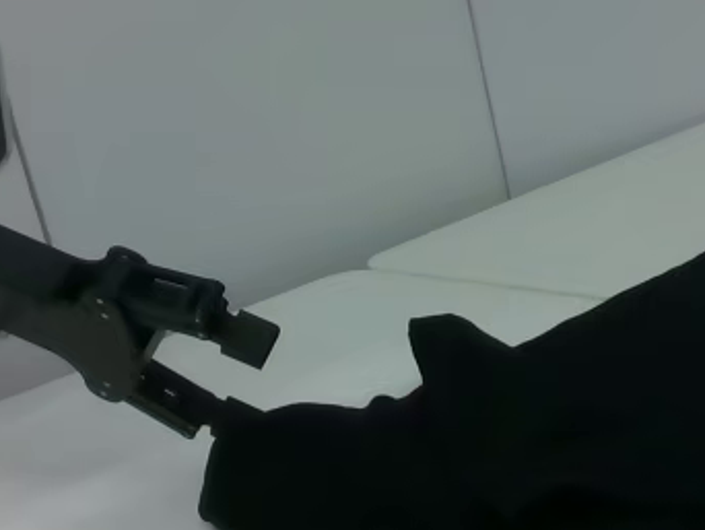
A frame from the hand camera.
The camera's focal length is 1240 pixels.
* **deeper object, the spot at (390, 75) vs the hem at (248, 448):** The spot at (390, 75)
